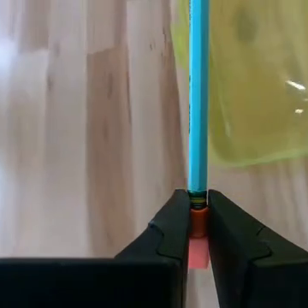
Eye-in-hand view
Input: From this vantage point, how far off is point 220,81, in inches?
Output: 8.9
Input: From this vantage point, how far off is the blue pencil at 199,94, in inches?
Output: 3.7
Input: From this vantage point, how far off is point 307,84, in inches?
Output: 8.0
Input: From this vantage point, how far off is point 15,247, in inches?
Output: 9.5
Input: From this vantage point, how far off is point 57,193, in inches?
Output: 9.6
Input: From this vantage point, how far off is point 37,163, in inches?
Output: 10.2
